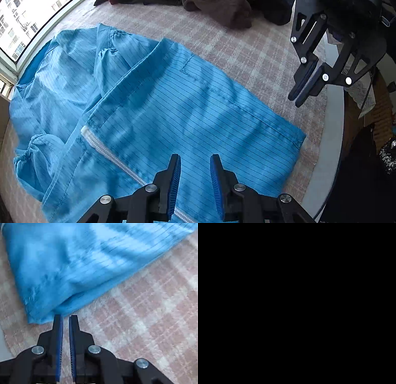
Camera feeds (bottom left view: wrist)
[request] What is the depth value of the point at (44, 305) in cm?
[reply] about 14.7cm
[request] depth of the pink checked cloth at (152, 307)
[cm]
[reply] about 16.1cm
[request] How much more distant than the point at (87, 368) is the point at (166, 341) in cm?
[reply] about 7.9cm
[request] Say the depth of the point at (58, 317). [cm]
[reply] about 11.5cm
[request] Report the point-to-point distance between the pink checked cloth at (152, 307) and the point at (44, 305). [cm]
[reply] about 11.2cm
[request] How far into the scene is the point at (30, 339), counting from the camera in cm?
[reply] about 16.9cm
